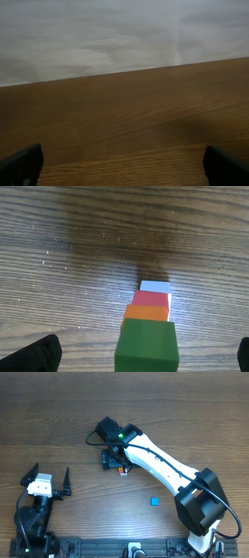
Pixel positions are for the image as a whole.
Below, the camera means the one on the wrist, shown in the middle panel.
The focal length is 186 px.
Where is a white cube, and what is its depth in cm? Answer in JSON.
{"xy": [155, 286], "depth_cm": 16.2}
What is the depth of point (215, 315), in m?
0.183
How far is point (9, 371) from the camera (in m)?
0.065
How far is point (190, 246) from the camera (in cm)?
15.7
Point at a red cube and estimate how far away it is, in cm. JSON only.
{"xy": [152, 298], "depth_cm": 13.3}
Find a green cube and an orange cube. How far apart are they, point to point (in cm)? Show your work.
Green cube: at (147, 353), depth ≈ 7.6 cm
Orange cube: at (147, 312), depth ≈ 11.4 cm
Offset in the image plane ≈ 1.2 cm
Depth offset = 11.4 − 7.6 = 3.8 cm
Distance = √(offset in the image plane² + depth offset²) = √(1.2² + 3.8²) = 4.0 cm
